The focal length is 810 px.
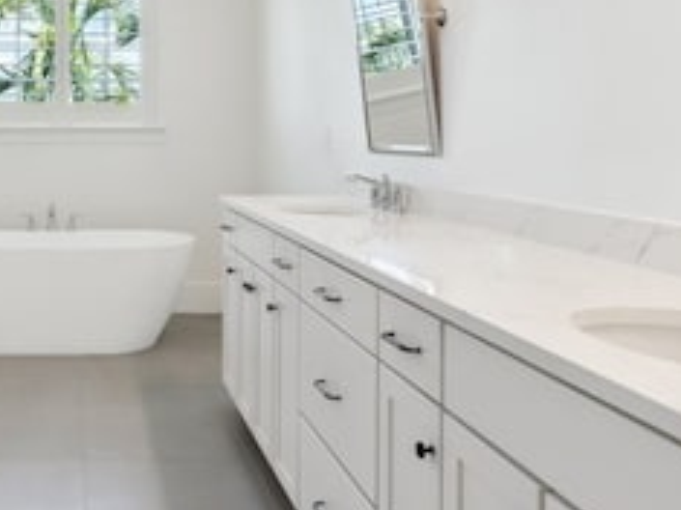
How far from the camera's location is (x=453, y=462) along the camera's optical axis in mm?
1388

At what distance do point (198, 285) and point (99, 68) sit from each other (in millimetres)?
1452

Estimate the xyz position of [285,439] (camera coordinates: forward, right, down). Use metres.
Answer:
(2.38, -0.18, 0.50)

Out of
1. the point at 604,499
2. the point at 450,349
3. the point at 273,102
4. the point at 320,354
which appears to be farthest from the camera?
the point at 273,102

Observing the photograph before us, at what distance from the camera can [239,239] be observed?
297 cm

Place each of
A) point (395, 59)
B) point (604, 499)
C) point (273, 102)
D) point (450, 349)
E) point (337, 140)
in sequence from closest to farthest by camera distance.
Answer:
1. point (604, 499)
2. point (450, 349)
3. point (395, 59)
4. point (337, 140)
5. point (273, 102)

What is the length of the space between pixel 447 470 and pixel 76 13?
156 inches

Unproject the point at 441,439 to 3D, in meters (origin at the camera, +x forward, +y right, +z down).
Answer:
(1.42, 0.14, 0.28)

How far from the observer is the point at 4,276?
3.70 meters

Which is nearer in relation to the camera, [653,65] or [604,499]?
[604,499]

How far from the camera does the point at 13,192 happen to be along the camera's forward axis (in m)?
4.48

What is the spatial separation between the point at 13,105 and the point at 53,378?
184 centimetres

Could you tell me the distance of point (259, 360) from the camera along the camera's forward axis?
8.77ft

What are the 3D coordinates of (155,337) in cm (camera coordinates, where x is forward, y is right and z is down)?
(412, -96, 42)

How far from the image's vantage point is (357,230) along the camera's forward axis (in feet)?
7.55

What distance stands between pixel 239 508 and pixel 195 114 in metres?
2.84

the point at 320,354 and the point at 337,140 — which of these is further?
the point at 337,140

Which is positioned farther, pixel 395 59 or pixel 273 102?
pixel 273 102

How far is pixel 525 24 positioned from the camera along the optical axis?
84.8 inches

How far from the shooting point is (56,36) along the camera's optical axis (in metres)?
4.51

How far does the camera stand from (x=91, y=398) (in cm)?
330

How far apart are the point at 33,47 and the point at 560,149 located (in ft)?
11.4

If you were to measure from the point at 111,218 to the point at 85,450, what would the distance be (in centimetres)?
215
